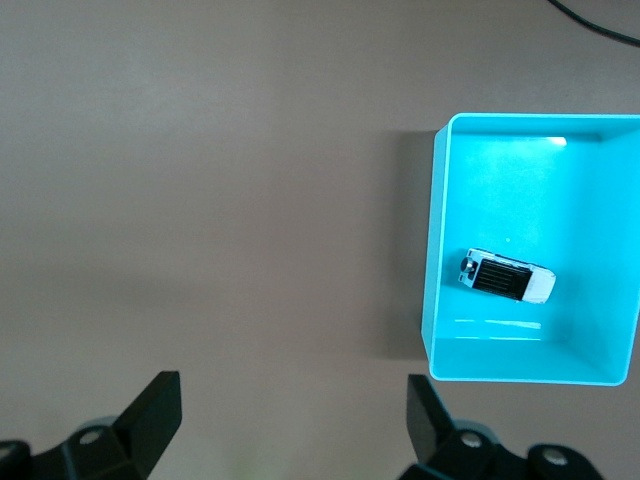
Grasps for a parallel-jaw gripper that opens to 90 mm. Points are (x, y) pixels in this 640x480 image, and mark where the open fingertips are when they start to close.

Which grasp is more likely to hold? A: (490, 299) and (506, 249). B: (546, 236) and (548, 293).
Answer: A

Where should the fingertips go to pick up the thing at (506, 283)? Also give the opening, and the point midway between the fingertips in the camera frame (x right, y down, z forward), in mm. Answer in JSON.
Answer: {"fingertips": [[495, 300], [510, 251]], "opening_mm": 67, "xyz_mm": [231, 44, 494]}

